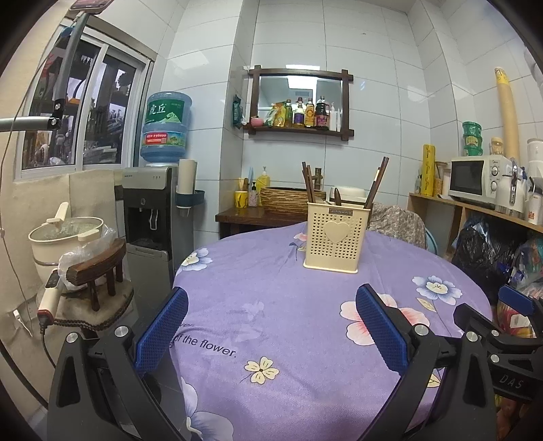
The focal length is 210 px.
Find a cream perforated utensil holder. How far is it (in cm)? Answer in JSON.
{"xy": [336, 230], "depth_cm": 44.3}
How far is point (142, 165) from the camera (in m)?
0.988
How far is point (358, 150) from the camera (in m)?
1.320
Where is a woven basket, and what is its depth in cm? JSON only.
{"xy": [291, 201], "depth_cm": 104.0}
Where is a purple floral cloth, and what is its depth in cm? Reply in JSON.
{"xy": [276, 349], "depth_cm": 23.0}
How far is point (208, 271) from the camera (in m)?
0.427
